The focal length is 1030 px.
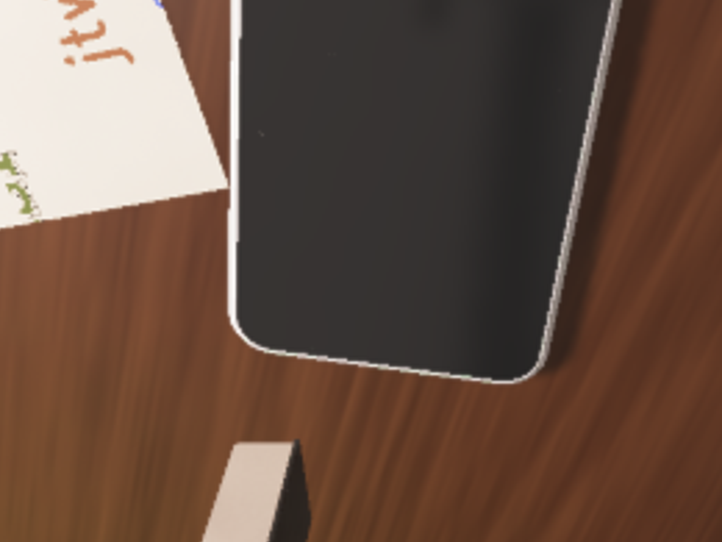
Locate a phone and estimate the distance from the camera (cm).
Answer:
(423, 56), 20.6 cm

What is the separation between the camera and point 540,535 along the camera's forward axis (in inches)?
10.83

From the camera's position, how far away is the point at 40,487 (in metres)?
0.290

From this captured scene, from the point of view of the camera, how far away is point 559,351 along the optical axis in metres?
0.245

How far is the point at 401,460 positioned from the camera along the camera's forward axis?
26.8 centimetres

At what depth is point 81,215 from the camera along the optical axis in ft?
0.804
